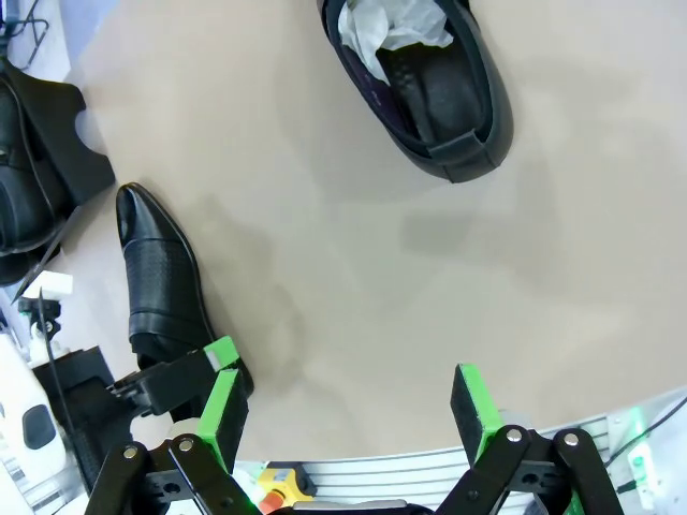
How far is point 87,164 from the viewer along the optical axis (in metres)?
0.38

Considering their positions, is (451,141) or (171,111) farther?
(171,111)

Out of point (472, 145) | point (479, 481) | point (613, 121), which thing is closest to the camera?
point (479, 481)

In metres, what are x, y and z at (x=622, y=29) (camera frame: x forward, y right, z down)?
(0.185, 0.195, -0.165)

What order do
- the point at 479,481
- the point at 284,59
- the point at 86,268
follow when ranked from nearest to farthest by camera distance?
the point at 479,481 < the point at 284,59 < the point at 86,268

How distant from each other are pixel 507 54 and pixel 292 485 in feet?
2.27

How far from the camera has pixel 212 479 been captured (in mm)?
80

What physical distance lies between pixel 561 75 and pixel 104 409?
1.356 feet

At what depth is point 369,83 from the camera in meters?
0.20

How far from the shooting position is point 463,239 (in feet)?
0.93

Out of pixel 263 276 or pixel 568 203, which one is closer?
pixel 568 203

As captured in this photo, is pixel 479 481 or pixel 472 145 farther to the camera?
pixel 472 145

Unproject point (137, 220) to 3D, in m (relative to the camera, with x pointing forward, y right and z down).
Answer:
(0.362, -0.212, -0.046)

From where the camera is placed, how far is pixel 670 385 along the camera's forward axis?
24.0 cm

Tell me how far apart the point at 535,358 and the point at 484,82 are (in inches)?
8.67

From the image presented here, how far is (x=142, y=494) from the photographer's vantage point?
3.18 inches

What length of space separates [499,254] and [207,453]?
246 millimetres

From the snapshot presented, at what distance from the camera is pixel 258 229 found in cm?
34.9

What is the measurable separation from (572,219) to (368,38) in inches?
7.28

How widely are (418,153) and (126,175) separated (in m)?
0.36

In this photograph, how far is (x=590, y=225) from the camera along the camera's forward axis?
0.24 metres

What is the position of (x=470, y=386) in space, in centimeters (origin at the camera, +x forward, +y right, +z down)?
(11.6, 4.1, 3.9)

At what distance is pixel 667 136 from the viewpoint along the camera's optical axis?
7.70 inches
